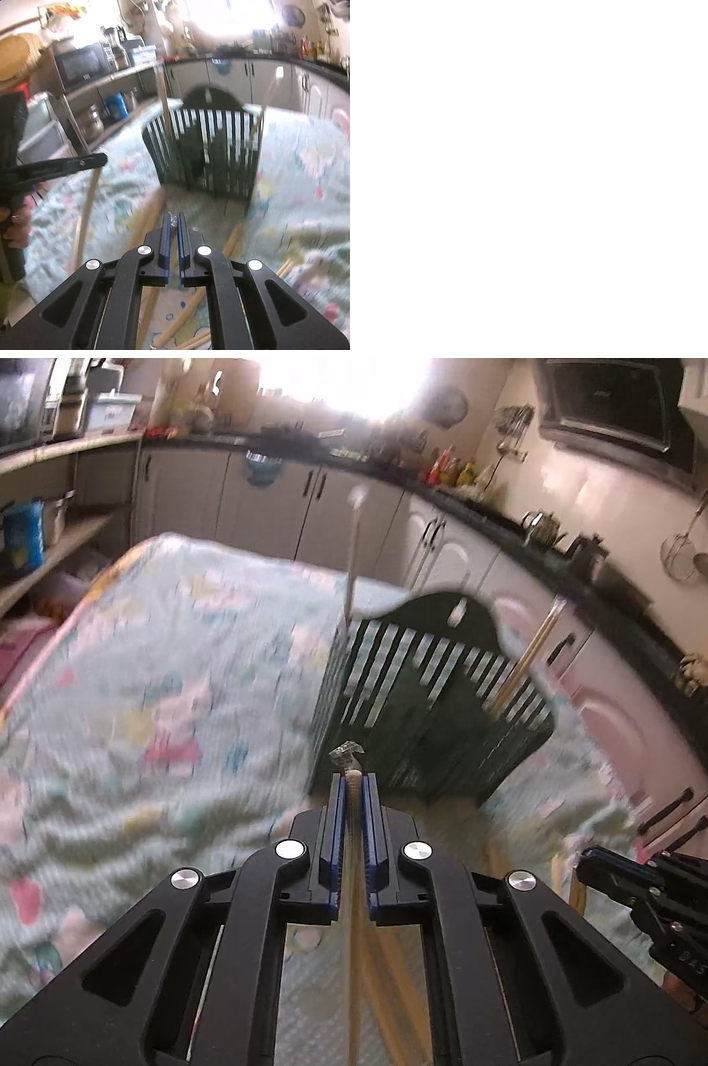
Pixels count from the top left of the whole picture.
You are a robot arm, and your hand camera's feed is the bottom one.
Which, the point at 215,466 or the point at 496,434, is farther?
the point at 496,434

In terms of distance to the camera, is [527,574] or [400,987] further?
[527,574]

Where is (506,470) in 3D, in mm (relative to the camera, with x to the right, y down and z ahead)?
(860, -1345, 1374)

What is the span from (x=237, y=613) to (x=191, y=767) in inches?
9.20

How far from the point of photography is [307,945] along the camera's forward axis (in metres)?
0.175

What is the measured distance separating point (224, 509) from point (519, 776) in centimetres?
155.1

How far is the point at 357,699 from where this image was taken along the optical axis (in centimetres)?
19.7

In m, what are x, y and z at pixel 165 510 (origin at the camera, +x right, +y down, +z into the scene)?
(-0.868, -0.924, 1.165)

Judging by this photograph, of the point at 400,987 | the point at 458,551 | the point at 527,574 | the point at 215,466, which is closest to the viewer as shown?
the point at 400,987

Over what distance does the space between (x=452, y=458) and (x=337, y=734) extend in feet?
6.265

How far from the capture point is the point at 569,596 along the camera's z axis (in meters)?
0.565

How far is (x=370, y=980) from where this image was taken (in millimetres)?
166

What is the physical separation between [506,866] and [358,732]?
18.9 cm

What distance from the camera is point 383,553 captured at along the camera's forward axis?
5.038 feet

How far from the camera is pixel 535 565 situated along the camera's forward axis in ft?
2.135

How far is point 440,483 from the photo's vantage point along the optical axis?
4.807ft

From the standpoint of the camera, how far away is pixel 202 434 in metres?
1.167
